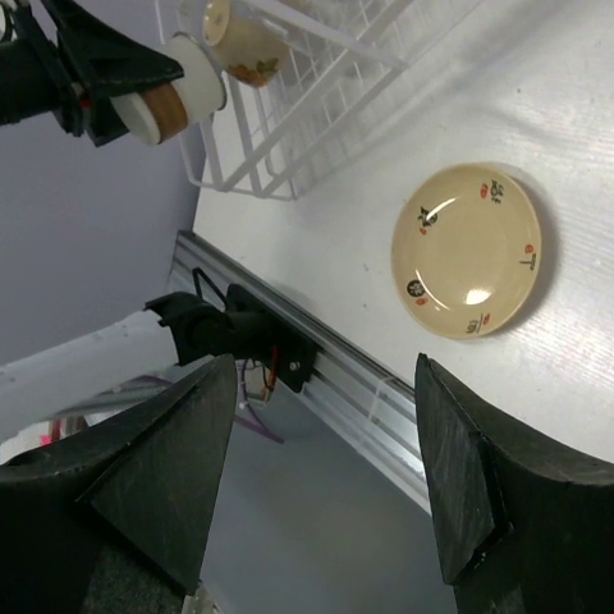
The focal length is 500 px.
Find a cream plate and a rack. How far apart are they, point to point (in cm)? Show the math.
Cream plate: at (466, 248), depth ≈ 44.7 cm
Rack: at (358, 45), depth ≈ 38.4 cm
Difference in the image plane ≈ 17.9 cm
Depth difference = 44.7 - 38.4 = 6.3 cm
Distance = √(difference in the image plane² + depth difference²) = √(17.9² + 6.3²) = 19.0 cm
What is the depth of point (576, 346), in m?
0.38
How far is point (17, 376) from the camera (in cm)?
45.9
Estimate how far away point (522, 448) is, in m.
0.08
